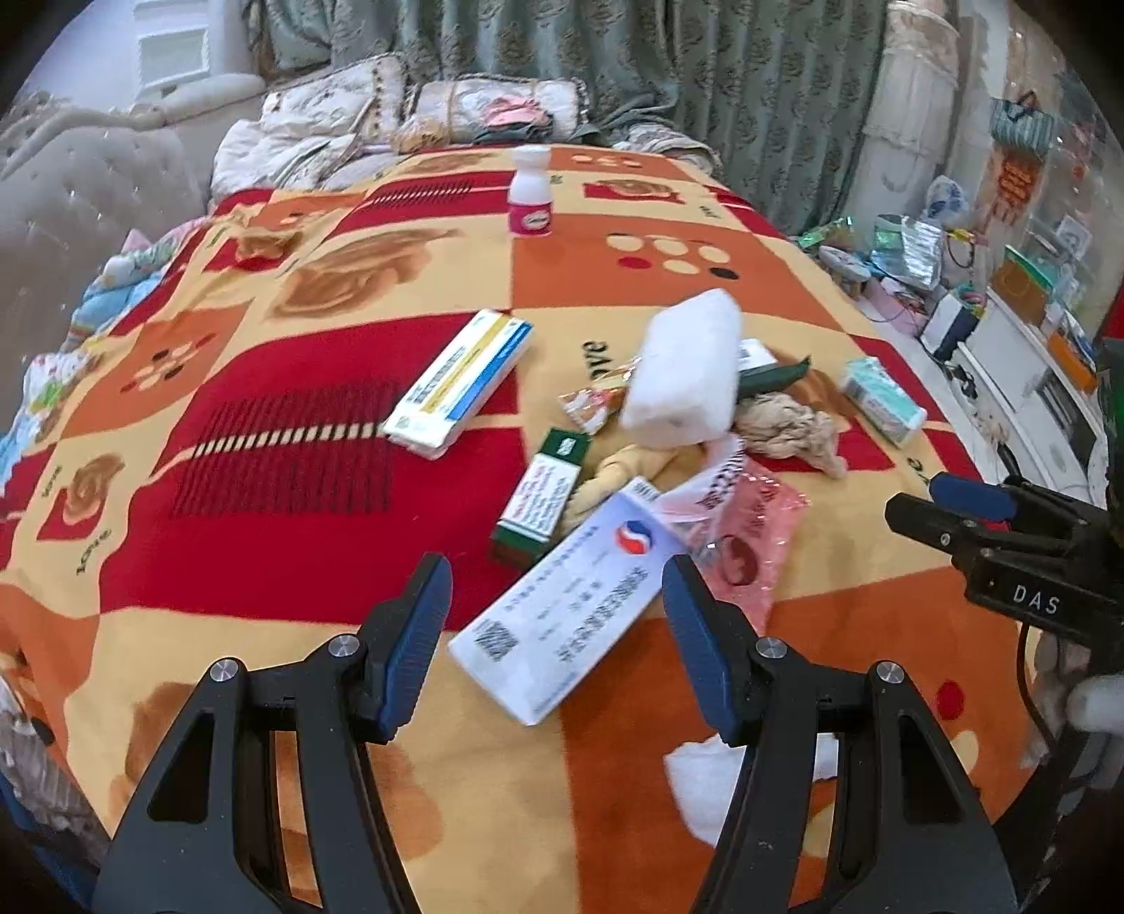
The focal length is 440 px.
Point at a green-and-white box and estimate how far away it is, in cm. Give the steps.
Position in the image: (541, 500)
Endpoints: (518, 483), (565, 505)
Size in pixels = √((565 − 518)² + (505 − 483)²) = 52 px
Real size ≈ 2.5 cm
Depth = focal length × real size / size in pixels = 440 × 2.5 / 52 = 21.2 cm
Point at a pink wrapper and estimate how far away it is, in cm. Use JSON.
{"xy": [745, 535], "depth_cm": 18.9}
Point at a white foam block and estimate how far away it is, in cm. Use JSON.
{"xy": [685, 384], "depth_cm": 20.1}
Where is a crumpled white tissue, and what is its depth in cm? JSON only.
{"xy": [703, 781], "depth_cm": 11.7}
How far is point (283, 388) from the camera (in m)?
0.271
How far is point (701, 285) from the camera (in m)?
0.387
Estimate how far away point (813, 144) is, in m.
1.511
